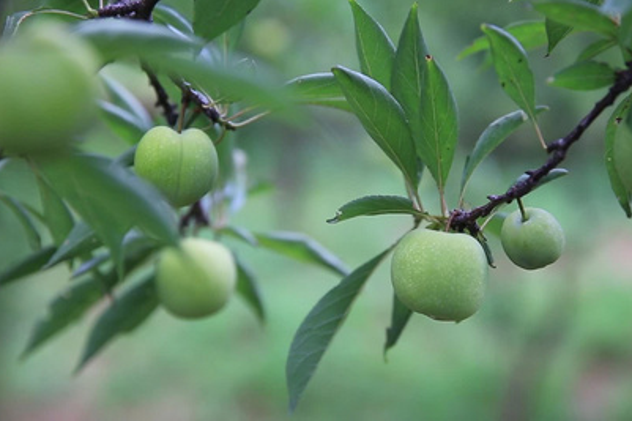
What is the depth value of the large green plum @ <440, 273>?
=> 39.9 centimeters.
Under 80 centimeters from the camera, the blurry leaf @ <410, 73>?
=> Yes.
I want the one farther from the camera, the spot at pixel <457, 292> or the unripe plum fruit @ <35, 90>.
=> The spot at pixel <457, 292>.
